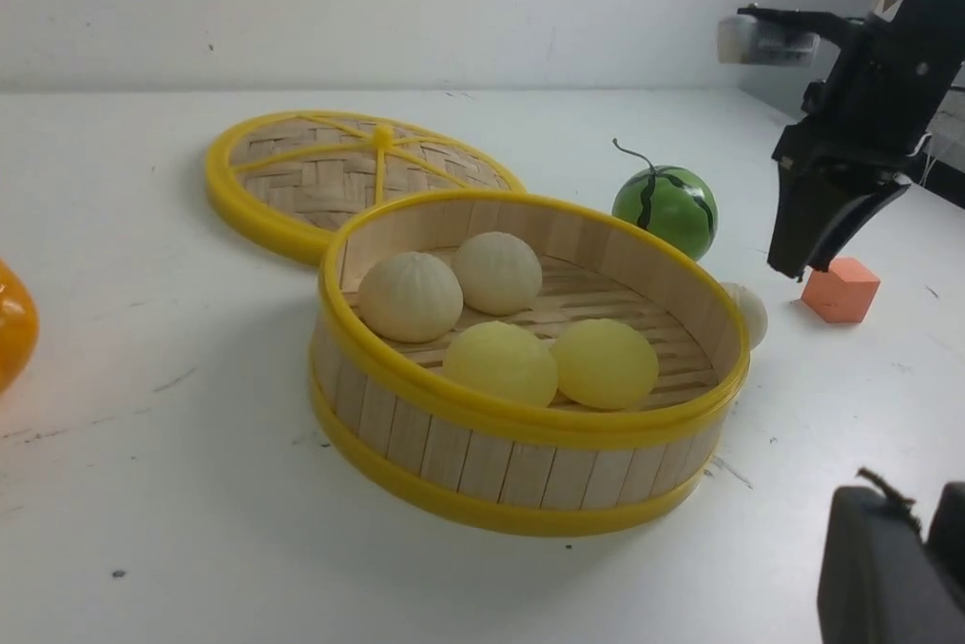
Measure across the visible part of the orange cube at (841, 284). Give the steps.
Actual size: about 5.2 cm
Edges: (825, 320), (854, 259)
Size in pixels = sqrt((854 - 825)^2 + (320 - 259)^2) = 68 px
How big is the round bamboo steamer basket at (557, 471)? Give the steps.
Actual size: about 19.6 cm
Edges: (317, 323), (730, 406)
Size in pixels = sqrt((730 - 317)^2 + (406 - 323)^2) = 421 px
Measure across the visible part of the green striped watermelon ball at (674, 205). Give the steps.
Actual size: about 7.0 cm
Edges: (628, 180), (716, 228)
Size in pixels = sqrt((716 - 628)^2 + (228 - 180)^2) = 100 px
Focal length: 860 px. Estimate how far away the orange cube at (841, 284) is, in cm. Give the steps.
Depth = focal length * actual size / size in pixels = 860 * 5.2 / 68 = 65.8 cm
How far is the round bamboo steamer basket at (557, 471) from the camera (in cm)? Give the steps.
Depth = focal length * actual size / size in pixels = 860 * 19.6 / 421 = 40.0 cm
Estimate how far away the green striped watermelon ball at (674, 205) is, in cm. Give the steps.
Depth = focal length * actual size / size in pixels = 860 * 7.0 / 100 = 60.2 cm
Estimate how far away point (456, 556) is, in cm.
36.3
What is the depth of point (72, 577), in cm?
31.3
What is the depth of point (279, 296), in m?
0.490
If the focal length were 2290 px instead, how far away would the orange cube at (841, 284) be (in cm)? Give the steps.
Depth = focal length * actual size / size in pixels = 2290 * 5.2 / 68 = 175.1 cm
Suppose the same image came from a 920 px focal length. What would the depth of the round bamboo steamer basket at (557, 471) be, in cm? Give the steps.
Depth = focal length * actual size / size in pixels = 920 * 19.6 / 421 = 42.8 cm
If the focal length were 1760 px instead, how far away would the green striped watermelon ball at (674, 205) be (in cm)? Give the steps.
Depth = focal length * actual size / size in pixels = 1760 * 7.0 / 100 = 123.2 cm
